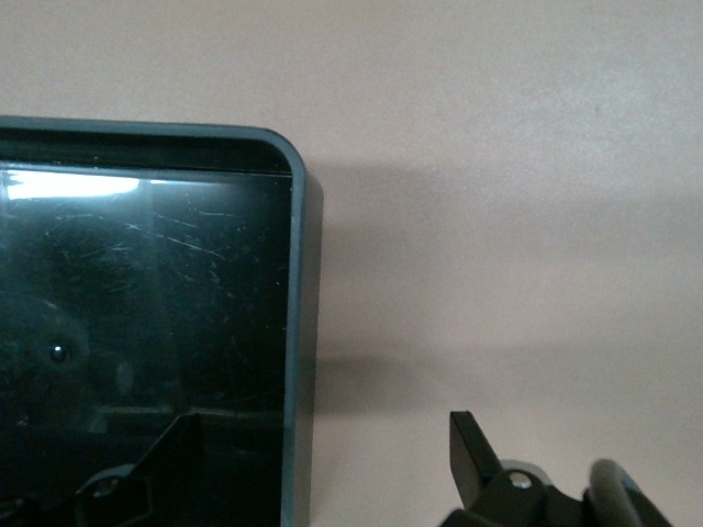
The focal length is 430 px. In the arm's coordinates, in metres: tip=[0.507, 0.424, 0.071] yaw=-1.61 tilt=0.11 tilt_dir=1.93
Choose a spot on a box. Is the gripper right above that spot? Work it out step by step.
Box: pixel (159, 244)
Where the gripper would land: (349, 345)
Error right in the image ~ -0.100 m
Error up in the image ~ 0.060 m
Image right, in the arm's axes = (cos(yaw), sin(yaw)) = (cos(-1.61), sin(-1.61)) = (-0.039, -0.999)
Image up, in the arm's axes = (-sin(yaw), cos(yaw)) = (0.999, -0.039)
Move = error right * image right + error up * image up = -0.100 * (-0.039, -0.999) + 0.060 * (0.999, -0.039) = (0.064, 0.098) m
Goal = tip + move = (0.507, 0.424) + (0.064, 0.098) = (0.571, 0.522) m
Distance to move = sqrt(0.064**2 + 0.098**2) = 0.117 m
Lined up (within 0.02 m)? 0.117 >= 0.02, so no
